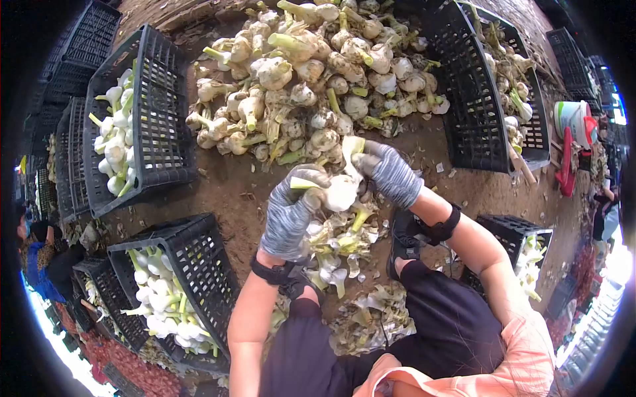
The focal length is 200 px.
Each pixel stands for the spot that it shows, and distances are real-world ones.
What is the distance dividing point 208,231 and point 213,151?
8.57 inches

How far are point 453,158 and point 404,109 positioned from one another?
0.715ft

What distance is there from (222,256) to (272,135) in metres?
0.38

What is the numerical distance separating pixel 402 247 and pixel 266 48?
0.61 metres

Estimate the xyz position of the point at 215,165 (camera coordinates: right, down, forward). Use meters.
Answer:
(-0.295, -0.099, 0.489)

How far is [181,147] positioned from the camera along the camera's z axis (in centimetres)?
43.6

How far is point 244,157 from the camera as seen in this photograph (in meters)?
0.48

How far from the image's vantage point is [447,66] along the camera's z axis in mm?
389

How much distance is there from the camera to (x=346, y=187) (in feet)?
0.83

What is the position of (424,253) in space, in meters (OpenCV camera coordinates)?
(0.322, 0.168, 0.589)

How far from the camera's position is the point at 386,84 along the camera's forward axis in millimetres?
376

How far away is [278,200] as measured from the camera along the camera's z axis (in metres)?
0.26

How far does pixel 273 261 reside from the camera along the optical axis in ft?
0.95

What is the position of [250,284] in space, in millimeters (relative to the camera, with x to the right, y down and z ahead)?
(-117, 130, 287)

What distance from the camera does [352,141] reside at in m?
0.29

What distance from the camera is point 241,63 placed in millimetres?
391
